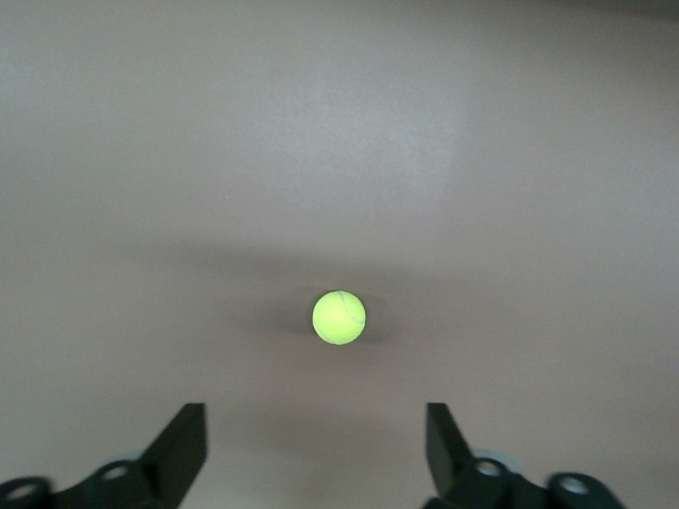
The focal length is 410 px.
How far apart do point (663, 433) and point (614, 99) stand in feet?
1.541

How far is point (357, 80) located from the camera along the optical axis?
49.4 cm

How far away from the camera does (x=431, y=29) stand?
485mm

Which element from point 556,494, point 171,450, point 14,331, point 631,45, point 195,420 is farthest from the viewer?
point 14,331

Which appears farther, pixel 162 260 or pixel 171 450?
pixel 162 260

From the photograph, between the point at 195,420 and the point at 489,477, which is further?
the point at 195,420

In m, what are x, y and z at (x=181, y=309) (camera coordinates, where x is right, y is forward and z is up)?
(-0.212, 0.540, -0.066)

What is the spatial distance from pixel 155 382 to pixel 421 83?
20.52 inches

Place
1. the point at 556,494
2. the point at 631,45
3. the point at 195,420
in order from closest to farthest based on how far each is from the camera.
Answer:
the point at 556,494 → the point at 195,420 → the point at 631,45

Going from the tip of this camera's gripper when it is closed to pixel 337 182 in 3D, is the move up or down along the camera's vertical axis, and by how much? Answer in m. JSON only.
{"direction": "up", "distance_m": 0.158}

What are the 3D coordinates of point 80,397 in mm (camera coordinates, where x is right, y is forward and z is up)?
(-361, 559, -190)

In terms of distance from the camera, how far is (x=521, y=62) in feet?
1.618

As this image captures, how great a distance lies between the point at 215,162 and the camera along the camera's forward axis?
1.668 ft

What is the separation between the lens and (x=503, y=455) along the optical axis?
1.914 ft

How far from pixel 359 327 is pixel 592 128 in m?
0.381

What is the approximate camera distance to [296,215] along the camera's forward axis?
52.2 cm

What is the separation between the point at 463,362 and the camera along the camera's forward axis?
55.9 centimetres

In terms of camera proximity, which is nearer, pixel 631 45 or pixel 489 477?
pixel 489 477

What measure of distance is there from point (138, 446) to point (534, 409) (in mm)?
556

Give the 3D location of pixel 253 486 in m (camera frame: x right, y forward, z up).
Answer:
(-0.129, 0.588, -0.327)

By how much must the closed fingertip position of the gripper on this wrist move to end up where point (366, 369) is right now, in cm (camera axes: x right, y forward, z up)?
(4.3, 39.5, -8.8)

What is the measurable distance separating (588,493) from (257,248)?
469 mm

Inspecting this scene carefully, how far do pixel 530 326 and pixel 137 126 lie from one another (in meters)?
0.567

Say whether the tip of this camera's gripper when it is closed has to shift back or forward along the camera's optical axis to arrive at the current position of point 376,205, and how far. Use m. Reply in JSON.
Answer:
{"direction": "forward", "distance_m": 0.357}

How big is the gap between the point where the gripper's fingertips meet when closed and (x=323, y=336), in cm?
34.7

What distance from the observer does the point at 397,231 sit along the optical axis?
527 mm

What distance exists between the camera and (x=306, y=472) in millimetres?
586
